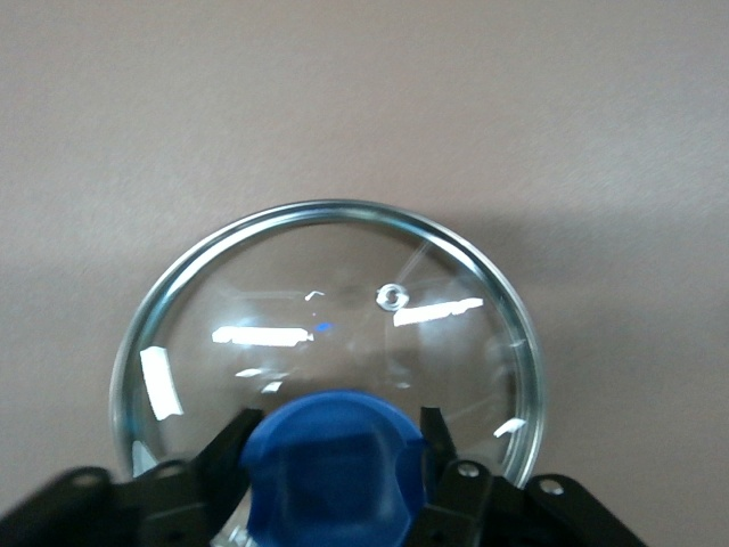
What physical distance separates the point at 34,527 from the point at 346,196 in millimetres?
137

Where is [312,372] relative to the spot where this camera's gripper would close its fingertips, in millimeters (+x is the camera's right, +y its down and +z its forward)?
(-12, -25, 11)

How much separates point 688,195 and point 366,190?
0.14 meters

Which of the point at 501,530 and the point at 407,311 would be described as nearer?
the point at 501,530

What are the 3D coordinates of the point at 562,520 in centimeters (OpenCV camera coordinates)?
(4.2, 5.2, 9.4)

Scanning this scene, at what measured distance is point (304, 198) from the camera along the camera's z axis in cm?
18.0

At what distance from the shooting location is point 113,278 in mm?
179

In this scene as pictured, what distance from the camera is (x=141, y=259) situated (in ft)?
0.59

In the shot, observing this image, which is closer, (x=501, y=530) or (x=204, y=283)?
(x=501, y=530)

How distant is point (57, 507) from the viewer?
98mm

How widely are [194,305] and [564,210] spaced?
0.516 ft

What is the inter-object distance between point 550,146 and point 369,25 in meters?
0.09

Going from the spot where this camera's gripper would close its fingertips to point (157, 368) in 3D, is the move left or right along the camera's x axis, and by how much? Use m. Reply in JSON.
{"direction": "left", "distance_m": 0.073}

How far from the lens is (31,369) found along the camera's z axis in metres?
0.18

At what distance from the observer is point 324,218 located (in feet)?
0.56

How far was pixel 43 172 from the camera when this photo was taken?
17.3cm

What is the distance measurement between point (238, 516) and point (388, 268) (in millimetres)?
103

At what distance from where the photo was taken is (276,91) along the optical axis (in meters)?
0.18

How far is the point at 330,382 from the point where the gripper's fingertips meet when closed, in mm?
24

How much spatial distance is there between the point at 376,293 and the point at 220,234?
66 millimetres

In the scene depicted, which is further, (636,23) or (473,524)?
(636,23)

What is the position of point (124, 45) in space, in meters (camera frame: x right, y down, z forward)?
(-0.095, -0.091, 0.171)

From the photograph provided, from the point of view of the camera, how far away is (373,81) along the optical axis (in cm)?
17.7

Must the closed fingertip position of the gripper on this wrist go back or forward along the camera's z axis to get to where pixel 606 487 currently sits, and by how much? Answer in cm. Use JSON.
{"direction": "forward", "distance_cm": 3.6}

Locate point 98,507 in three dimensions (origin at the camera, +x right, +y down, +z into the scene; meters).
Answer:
(-0.061, 0.052, 0.099)
